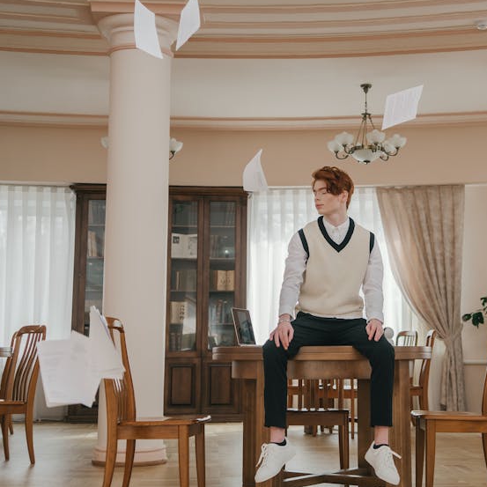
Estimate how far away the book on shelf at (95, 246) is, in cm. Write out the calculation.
Opposite edges: (93, 230), (92, 258)
Physical size ≈ 28.9 cm
Size in pixels = sqrt((93 - 92)^2 + (258 - 230)^2) = 28 px
Focal length ≈ 910 px
Distance = focal length * physical size / size in pixels = 910 * 28.9 / 28 = 939.2 cm
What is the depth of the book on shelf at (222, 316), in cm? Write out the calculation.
Opposite edges: (220, 298), (220, 332)
Physical size ≈ 35.9 cm
Size in pixels = 332 - 298 = 34 px
Distance = focal length * physical size / size in pixels = 910 * 35.9 / 34 = 960.9 cm
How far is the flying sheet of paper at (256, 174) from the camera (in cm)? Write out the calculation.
Opposite edges: (257, 152), (263, 192)
Physical size ≈ 20.8 cm
Size in pixels = sqrt((263 - 257)^2 + (192 - 152)^2) = 40 px
Distance = focal length * physical size / size in pixels = 910 * 20.8 / 40 = 473.2 cm
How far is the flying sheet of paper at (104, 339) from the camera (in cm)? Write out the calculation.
Opposite edges: (94, 306), (111, 379)
Physical size ≈ 32.9 cm
Size in pixels = sqrt((111 - 94)^2 + (379 - 306)^2) = 75 px
Distance = focal length * physical size / size in pixels = 910 * 32.9 / 75 = 399.2 cm
